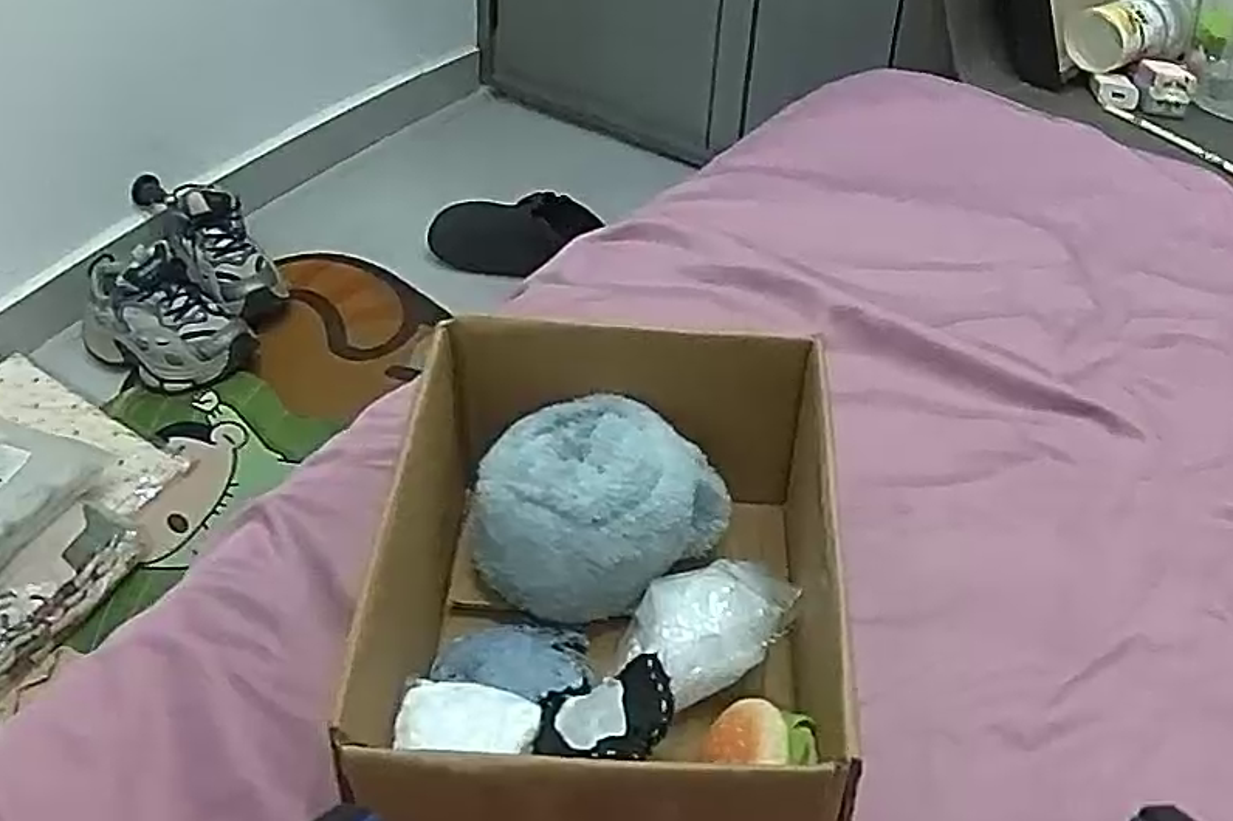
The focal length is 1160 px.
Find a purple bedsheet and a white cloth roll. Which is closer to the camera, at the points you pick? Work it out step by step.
Purple bedsheet: pixel (1160, 519), depth ≈ 52.5 cm
White cloth roll: pixel (463, 716), depth ≈ 36.4 cm
Compare the depths: 36.4 < 52.5
Closer to the camera: white cloth roll
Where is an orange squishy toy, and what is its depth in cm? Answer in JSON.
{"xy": [750, 731], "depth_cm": 37.7}
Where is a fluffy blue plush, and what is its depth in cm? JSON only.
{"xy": [595, 504], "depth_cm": 41.0}
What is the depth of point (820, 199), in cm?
69.4
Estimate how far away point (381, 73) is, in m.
1.572
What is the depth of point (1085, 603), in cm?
48.7
